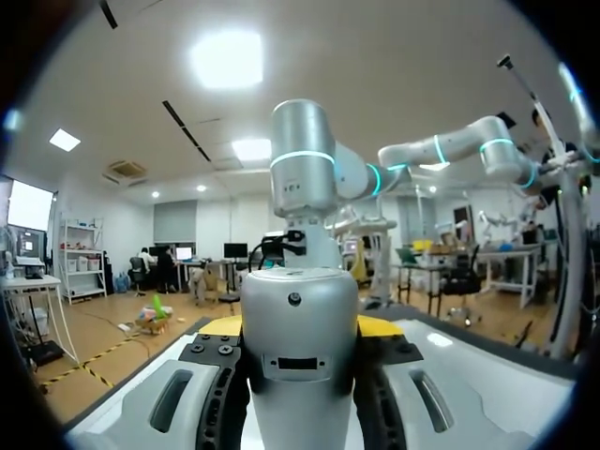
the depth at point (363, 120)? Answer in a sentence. It's roughly 2.32 m from the lens.
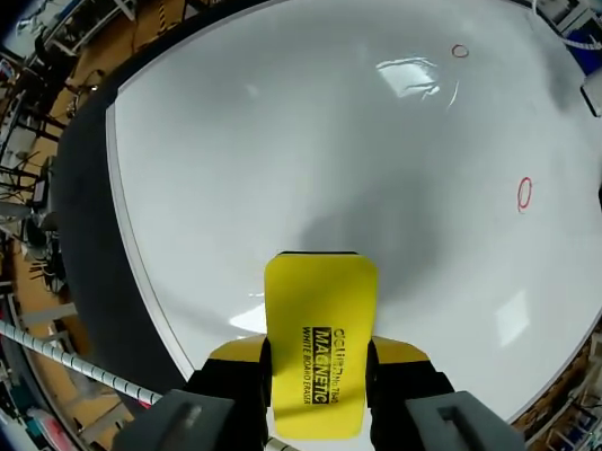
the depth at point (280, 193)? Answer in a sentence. It's roughly 0.16 m from the lens.
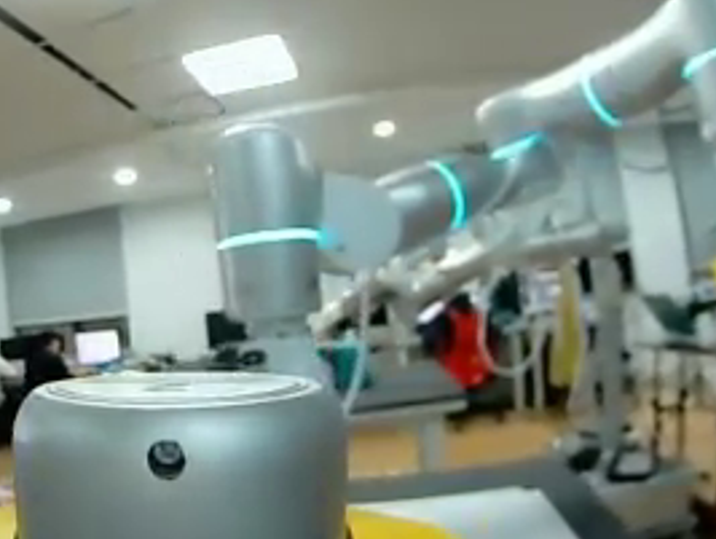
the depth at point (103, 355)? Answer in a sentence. It's roughly 5.09 m from the lens.
